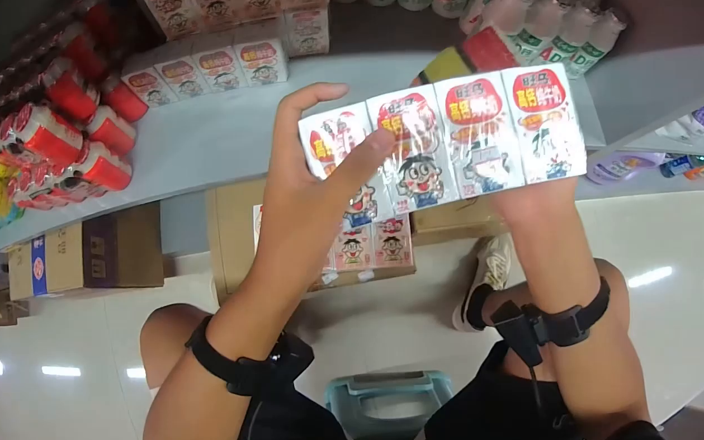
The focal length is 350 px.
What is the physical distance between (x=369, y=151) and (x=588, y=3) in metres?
0.342

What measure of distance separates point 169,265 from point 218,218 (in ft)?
1.827

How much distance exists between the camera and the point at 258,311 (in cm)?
23.4

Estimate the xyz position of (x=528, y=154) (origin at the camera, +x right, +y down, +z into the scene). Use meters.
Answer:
(0.122, -0.049, 0.217)

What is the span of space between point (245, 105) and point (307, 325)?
617 millimetres

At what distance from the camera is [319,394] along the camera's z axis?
841mm

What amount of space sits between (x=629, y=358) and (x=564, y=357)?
70 millimetres

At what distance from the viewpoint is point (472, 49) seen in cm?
26.9

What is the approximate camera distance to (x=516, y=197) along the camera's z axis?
254 millimetres

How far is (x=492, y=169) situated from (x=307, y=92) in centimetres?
14.4

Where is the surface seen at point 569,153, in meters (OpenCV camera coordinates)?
(0.153, -0.051, 0.207)

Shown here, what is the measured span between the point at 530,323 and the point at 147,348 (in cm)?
40.5

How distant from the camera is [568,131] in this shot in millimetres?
206

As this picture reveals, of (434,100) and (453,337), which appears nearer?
(434,100)

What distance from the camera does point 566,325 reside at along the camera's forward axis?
0.819 ft

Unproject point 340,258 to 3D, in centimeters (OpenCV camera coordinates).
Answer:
(-1.4, 4.6, 41.1)

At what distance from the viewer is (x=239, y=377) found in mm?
249

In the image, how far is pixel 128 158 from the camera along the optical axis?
0.393 m

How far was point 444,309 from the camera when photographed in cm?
85.4
